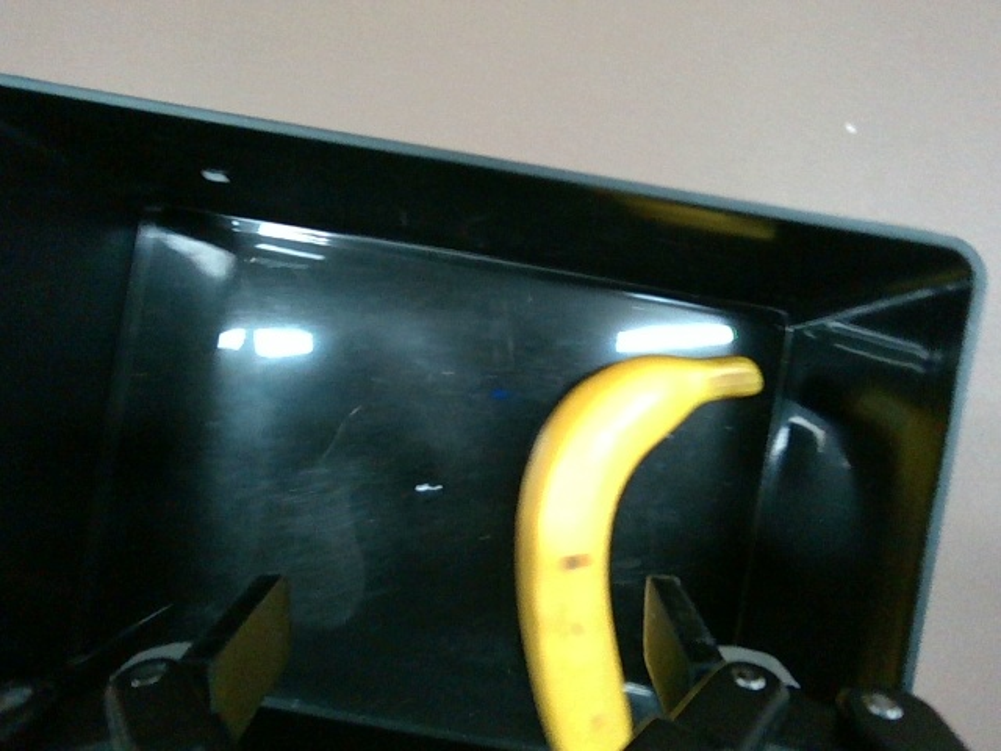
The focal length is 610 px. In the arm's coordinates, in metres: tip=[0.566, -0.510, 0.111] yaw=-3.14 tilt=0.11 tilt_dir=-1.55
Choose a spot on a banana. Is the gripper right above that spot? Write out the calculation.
Banana: at (581, 548)
Spot straight below the gripper: (484, 525)
Offset right in the image ≈ 0.039 m
Offset up in the image ≈ -0.001 m
Image right, in the arm's axes = (cos(yaw), sin(yaw)) = (cos(-3.14), sin(-3.14)) = (-1.000, -0.002)
Image up, in the arm's axes = (-sin(yaw), cos(yaw)) = (0.002, -1.000)
Move = offset right × image right + offset up × image up = 0.039 × (-1.000, -0.002) + (-0.001) × (0.002, -1.000) = (-0.039, 0.001) m
New position = tip + move = (0.566, -0.510) + (-0.039, 0.001) = (0.527, -0.509) m
Distance to move = √((-0.039)² + 0.001²) = 0.039 m
Lined up (within 0.02 m)? 0.039 ≥ 0.02, so no
